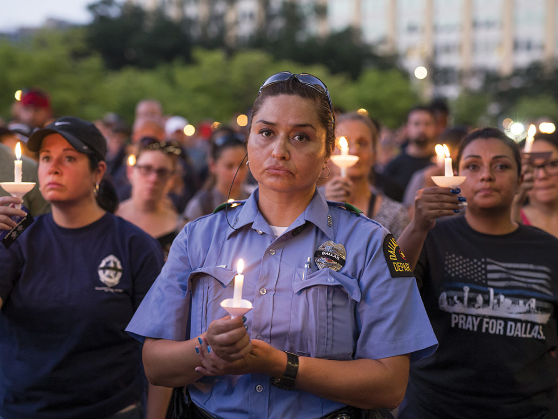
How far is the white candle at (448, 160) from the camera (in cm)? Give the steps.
Endpoints: (445, 144), (447, 176)
True span ~ 15.2 cm
Span in the image = sqrt((447 - 445)**2 + (176 - 144)**2) = 32 px
Focal length ~ 590 px
Depth = focal length * true span / span in the image = 590 * 15.2 / 32 = 280.2 cm
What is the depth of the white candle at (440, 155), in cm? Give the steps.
Endpoints: (439, 143), (441, 166)
True span ~ 12.5 cm
Span in the image = sqrt((441 - 439)**2 + (166 - 143)**2) = 23 px
Depth = focal length * true span / span in the image = 590 * 12.5 / 23 = 320.7 cm
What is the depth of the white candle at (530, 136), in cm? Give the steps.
Endpoints: (533, 124), (526, 153)
True span ~ 21.1 cm
Span in the image = sqrt((533 - 526)**2 + (153 - 124)**2) = 30 px
Depth = focal length * true span / span in the image = 590 * 21.1 / 30 = 415.0 cm
